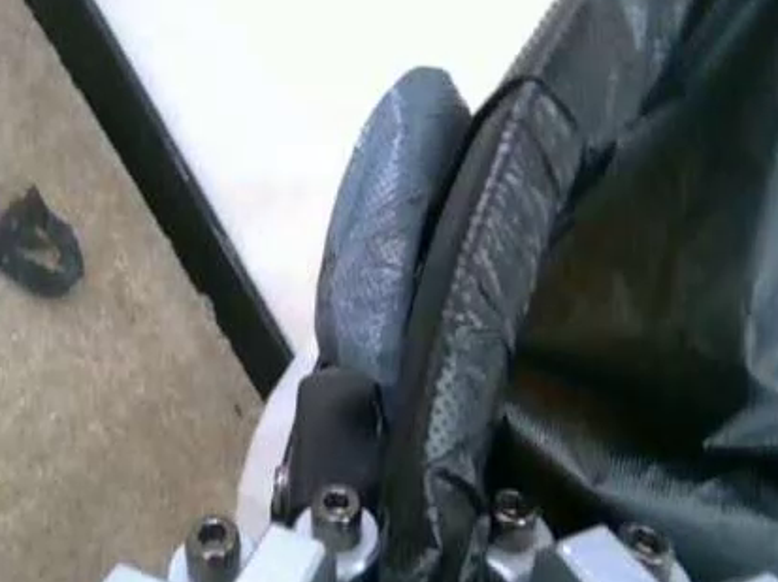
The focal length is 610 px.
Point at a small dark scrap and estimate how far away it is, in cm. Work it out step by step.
Pixel: (38, 253)
Endpoints: (11, 276), (65, 221)
Size in pixels = √((65 − 11)² + (276 − 221)²) = 77 px
Real size ≈ 5.4 cm
Depth = focal length × real size ÷ size in pixels = 610 × 5.4 ÷ 77 = 42.8 cm
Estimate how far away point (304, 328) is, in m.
0.53
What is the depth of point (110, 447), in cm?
44.2
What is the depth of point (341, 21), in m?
0.42
